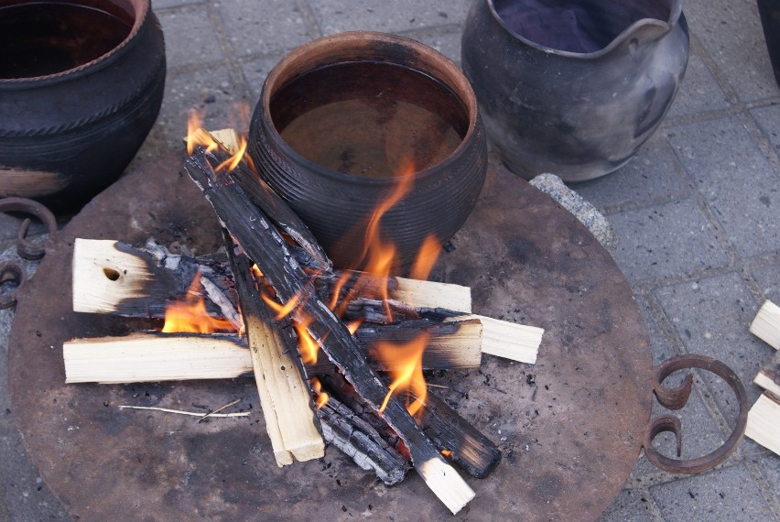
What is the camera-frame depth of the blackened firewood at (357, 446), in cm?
217.4
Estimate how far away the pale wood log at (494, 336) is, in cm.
240.2
